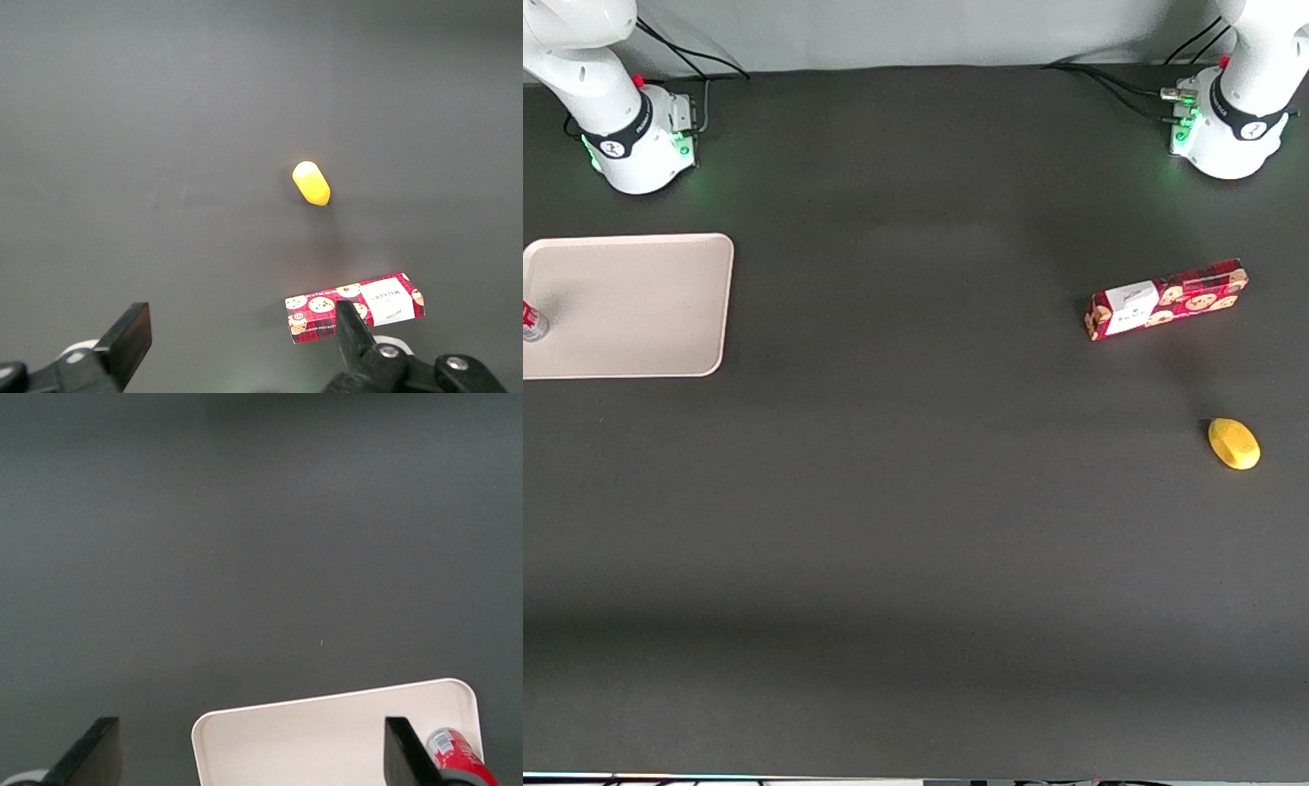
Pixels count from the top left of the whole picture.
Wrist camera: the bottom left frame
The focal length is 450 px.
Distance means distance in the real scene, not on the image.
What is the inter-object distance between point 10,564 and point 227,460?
0.318 meters

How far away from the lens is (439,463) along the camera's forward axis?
0.534 meters

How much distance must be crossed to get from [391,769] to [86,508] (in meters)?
0.541

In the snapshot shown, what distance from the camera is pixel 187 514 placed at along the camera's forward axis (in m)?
0.567

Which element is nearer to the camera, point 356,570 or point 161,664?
point 356,570

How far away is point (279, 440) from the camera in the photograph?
0.546 metres

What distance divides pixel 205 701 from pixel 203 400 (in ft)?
1.268

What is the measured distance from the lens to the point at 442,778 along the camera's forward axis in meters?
0.104

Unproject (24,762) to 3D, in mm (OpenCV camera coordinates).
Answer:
(-327, 238, 632)

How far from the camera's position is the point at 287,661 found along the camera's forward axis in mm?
583

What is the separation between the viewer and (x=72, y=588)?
593mm

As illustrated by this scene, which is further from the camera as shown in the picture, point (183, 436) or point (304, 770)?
point (304, 770)

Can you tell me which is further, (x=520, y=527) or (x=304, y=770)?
(x=304, y=770)

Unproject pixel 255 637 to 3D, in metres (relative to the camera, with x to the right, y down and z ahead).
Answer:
(-0.006, 0.061, 0.582)

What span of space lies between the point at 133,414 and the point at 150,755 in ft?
1.469

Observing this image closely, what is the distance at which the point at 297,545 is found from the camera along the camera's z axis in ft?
1.843

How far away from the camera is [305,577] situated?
566 millimetres
